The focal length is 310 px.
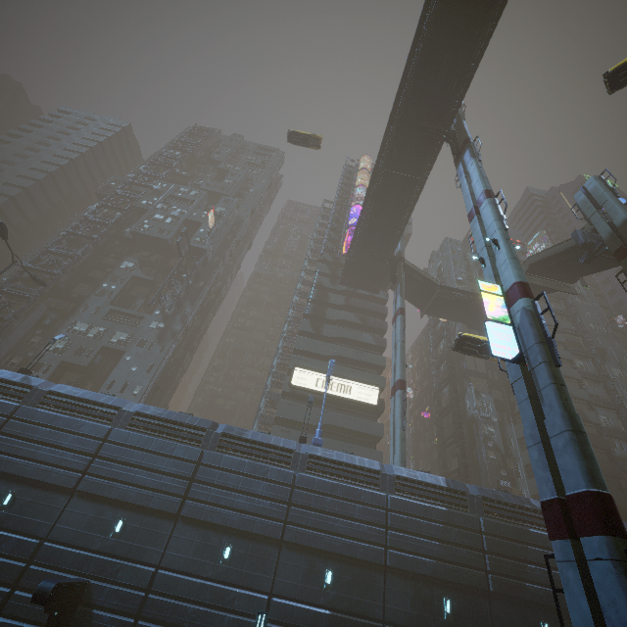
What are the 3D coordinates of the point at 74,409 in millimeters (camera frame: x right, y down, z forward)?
(-15718, 6358, 20656)

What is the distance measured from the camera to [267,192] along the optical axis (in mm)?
77250

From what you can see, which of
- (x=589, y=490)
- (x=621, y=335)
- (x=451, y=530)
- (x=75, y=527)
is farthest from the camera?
(x=621, y=335)

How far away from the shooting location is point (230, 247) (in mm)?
53719

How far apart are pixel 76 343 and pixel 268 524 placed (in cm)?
3431

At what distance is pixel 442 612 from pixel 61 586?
18435mm

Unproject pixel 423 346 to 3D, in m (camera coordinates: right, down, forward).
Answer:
(20.26, 6.03, 57.62)

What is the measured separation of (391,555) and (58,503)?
61.7ft

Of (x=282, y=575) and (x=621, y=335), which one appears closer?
(x=282, y=575)

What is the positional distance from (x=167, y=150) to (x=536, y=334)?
75013mm

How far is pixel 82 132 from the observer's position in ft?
228

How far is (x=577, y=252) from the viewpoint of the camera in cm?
2773

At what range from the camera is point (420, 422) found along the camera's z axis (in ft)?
167

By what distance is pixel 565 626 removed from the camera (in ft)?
56.7

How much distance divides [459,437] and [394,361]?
1400 centimetres

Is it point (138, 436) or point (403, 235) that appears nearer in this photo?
point (138, 436)

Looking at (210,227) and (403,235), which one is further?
(210,227)

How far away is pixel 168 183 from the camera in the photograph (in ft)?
188

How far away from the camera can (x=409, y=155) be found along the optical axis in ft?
105

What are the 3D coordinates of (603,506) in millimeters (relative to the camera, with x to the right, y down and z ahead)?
(8136, 5420, 8781)

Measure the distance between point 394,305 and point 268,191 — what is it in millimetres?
54231

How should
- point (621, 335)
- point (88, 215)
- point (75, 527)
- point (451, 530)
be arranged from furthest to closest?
1. point (621, 335)
2. point (88, 215)
3. point (451, 530)
4. point (75, 527)

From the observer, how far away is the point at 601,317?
54.5m
